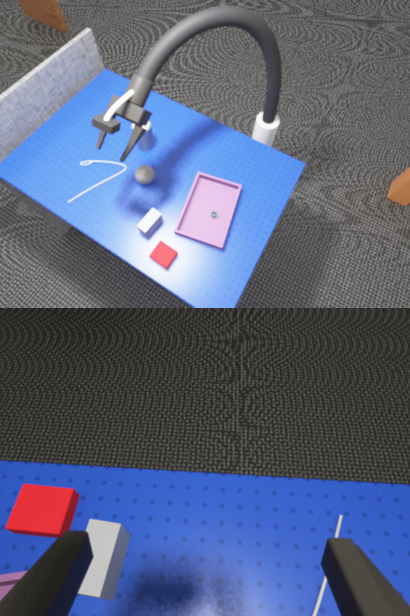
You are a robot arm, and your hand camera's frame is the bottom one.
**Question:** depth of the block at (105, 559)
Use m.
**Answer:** 0.313 m

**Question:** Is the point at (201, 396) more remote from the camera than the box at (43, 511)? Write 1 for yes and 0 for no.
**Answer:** 1

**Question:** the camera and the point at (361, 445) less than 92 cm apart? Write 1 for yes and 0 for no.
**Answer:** 0

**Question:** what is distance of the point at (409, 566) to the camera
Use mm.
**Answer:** 371 mm

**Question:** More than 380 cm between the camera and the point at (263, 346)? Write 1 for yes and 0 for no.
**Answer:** 0

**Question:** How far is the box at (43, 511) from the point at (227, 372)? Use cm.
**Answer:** 129.4 cm

